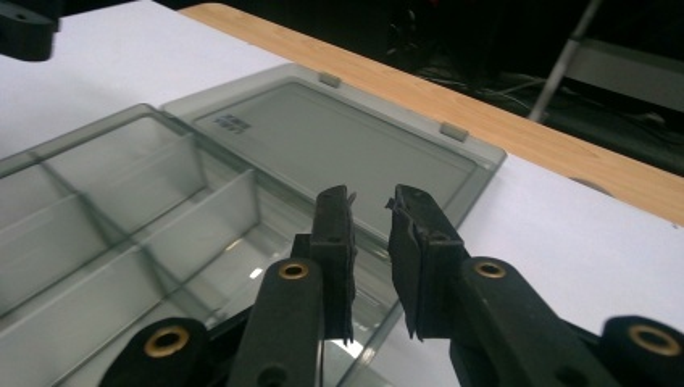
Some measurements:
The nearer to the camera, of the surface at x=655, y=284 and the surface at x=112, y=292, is the surface at x=112, y=292.
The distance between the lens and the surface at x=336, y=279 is eight centimetres.
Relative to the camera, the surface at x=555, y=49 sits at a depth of one hundred fifty-six centimetres.
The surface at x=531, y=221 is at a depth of twenty-two centimetres.
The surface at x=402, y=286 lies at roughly nine centimetres from the camera.
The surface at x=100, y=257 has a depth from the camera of eighteen centimetres.
